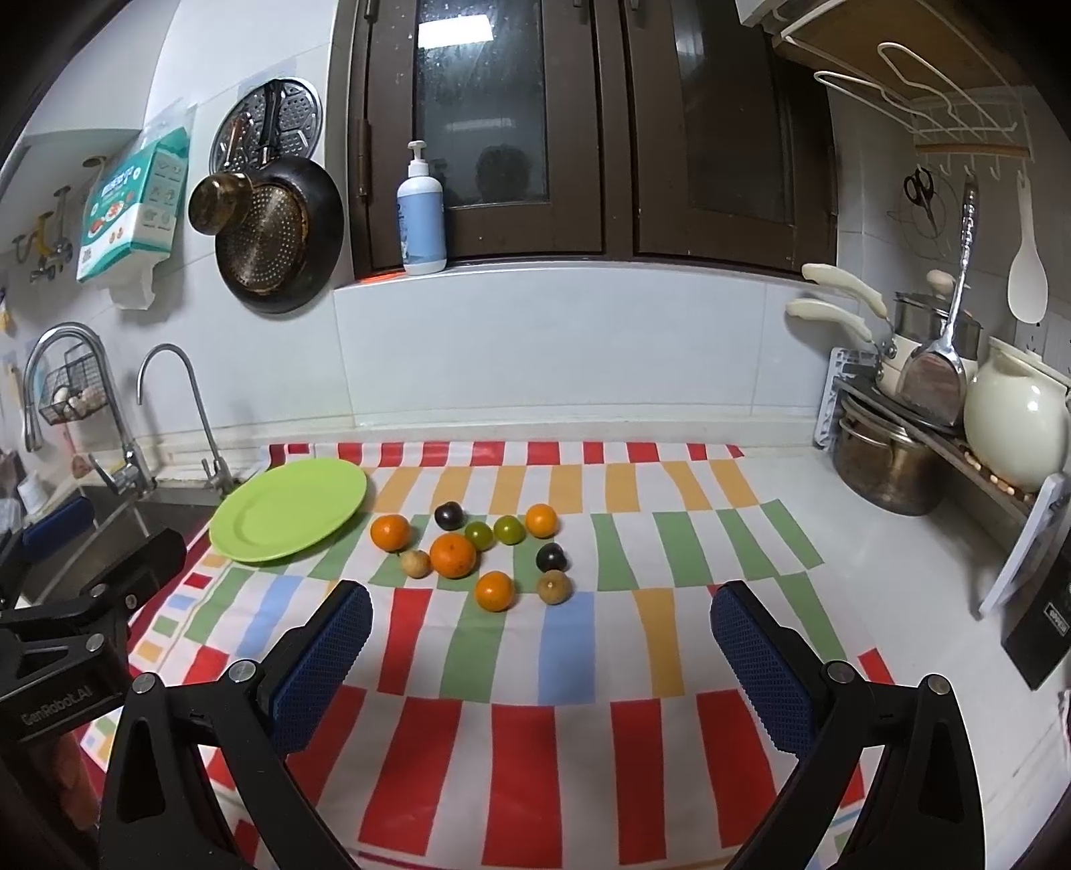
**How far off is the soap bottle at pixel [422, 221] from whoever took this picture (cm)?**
Somewhere near 44.2cm.

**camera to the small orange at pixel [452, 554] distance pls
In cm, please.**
It's about 34.6cm away.

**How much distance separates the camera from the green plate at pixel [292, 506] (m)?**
Around 0.450m.

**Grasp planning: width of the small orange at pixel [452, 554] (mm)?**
My estimate is 41mm.

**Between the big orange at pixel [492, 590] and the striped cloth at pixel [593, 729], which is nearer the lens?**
The striped cloth is closer to the camera.

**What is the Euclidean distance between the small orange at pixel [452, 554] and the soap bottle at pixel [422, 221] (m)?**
About 0.401m apart.

